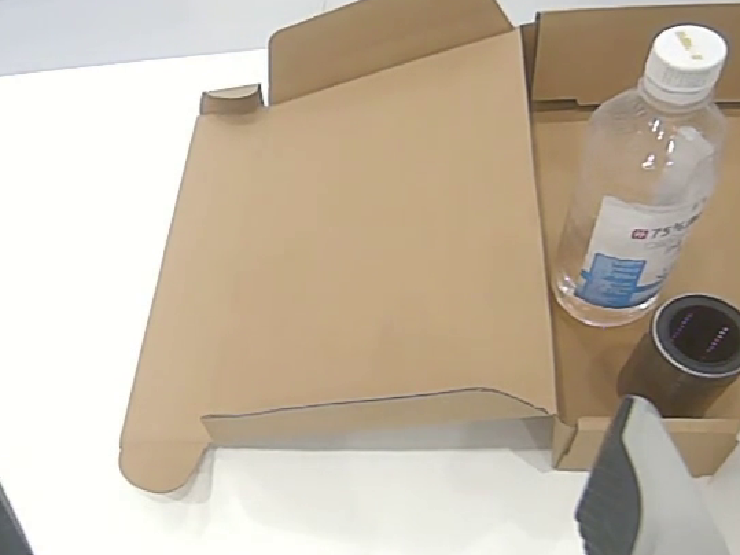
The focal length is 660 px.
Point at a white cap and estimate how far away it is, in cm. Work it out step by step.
Location: (688, 57)
Edges: (670, 103), (699, 26)
Size in the image = √((699 - 670)² + (103 - 26)²) = 82 px
True size ≈ 3.3 cm
Depth = focal length · true size / size in the image = 660 · 3.3 / 82 = 26.6 cm
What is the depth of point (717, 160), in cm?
30.6
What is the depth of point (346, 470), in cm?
40.5
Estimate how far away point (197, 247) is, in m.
0.498
